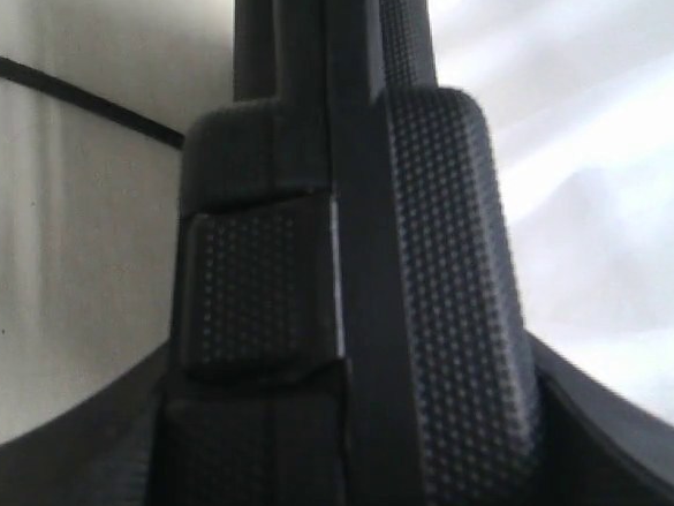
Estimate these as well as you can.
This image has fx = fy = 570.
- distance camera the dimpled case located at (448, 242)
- about 0.083 meters
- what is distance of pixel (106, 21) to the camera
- about 0.245 meters
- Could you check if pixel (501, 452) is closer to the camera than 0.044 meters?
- no
